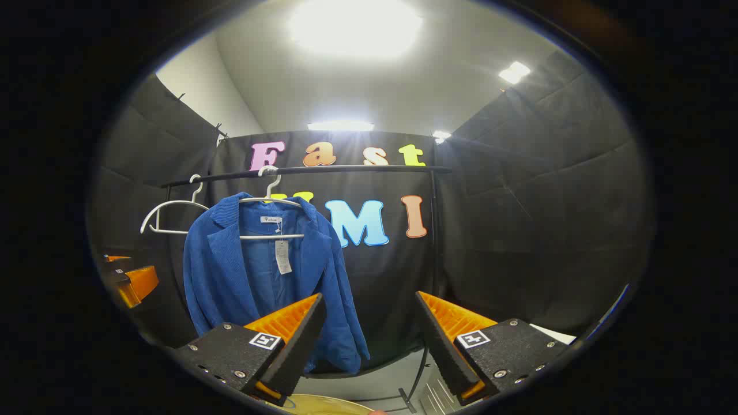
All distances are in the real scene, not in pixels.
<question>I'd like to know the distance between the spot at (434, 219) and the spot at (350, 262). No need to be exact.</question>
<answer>Taking depth into account, the spot at (434, 219) and the spot at (350, 262) are 25 in apart.</answer>
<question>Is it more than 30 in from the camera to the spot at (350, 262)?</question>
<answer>Yes.</answer>
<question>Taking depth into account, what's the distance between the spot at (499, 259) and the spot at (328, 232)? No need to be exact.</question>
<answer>The spot at (499, 259) and the spot at (328, 232) are 33 in apart.</answer>
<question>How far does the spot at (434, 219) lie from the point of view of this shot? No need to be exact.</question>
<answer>From the lens, the spot at (434, 219) is about 47 in away.</answer>
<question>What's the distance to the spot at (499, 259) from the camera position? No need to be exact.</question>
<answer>Measured from the camera, the spot at (499, 259) is 29 in away.</answer>
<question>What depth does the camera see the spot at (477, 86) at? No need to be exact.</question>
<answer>From the viewpoint of this photo, the spot at (477, 86) is 63 in away.</answer>
